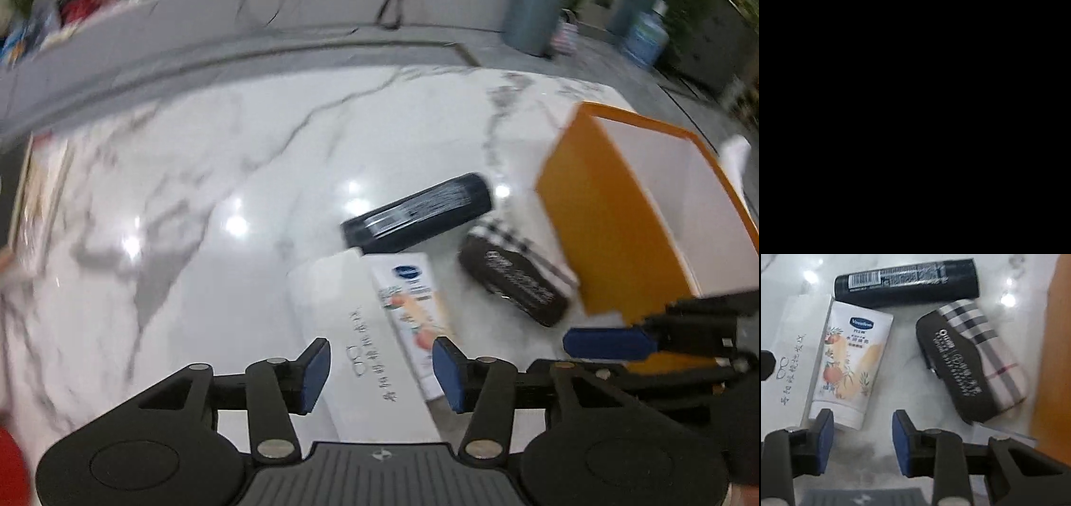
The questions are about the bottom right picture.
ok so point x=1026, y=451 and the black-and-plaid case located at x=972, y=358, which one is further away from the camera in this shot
the black-and-plaid case located at x=972, y=358

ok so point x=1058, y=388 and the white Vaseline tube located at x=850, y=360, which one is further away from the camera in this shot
the white Vaseline tube located at x=850, y=360

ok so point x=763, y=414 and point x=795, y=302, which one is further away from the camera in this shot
point x=795, y=302

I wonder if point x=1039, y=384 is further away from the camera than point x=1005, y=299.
no

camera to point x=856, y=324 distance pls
10.5 inches

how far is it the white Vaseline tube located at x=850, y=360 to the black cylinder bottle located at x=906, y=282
3.5 inches

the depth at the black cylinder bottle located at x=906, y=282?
10.6 inches

